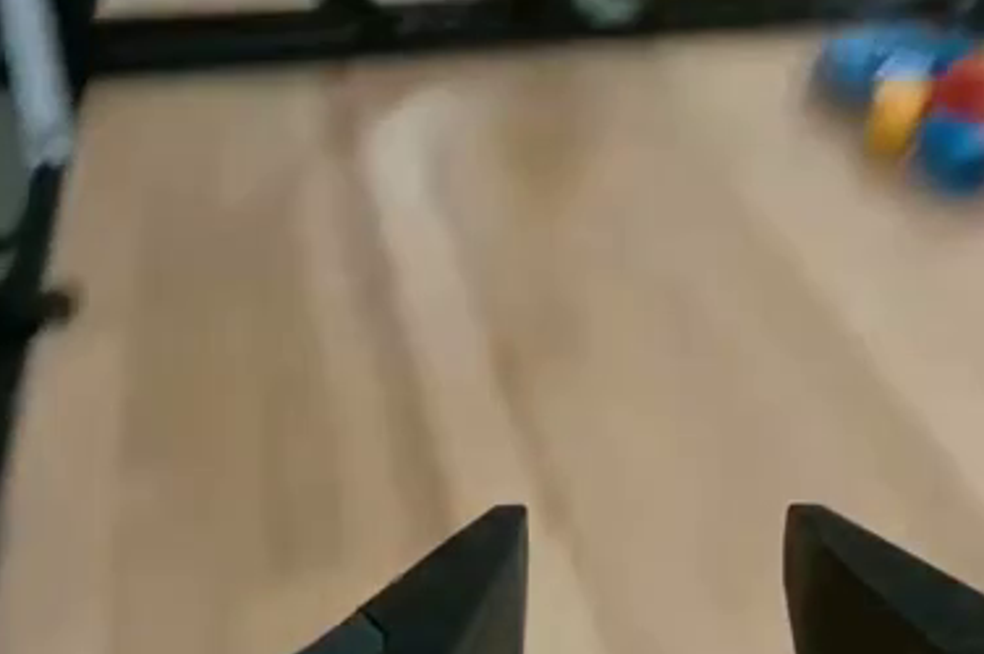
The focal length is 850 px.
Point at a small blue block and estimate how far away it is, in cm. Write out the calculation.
Position in the image: (956, 153)
Endpoints: (948, 192), (965, 121)
Span in pixels = sqrt((965 - 948)^2 + (192 - 121)^2) = 73 px
Physical span ≈ 4.8 cm
Depth = focal length * physical span / span in pixels = 850 * 4.8 / 73 = 55.9 cm
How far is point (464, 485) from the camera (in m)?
0.380
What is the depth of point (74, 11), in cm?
58.4
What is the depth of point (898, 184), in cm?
58.2
